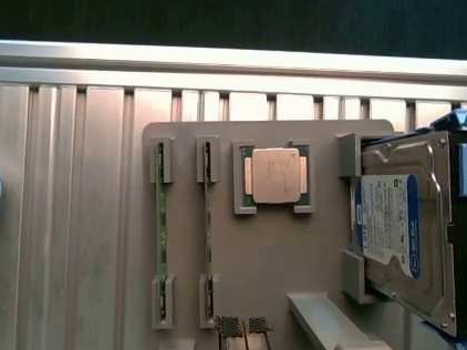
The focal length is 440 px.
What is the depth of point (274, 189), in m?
0.34
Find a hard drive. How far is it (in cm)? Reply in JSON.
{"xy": [423, 214], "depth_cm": 23.4}
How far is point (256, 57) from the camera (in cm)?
36.9
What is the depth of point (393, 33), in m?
1.24
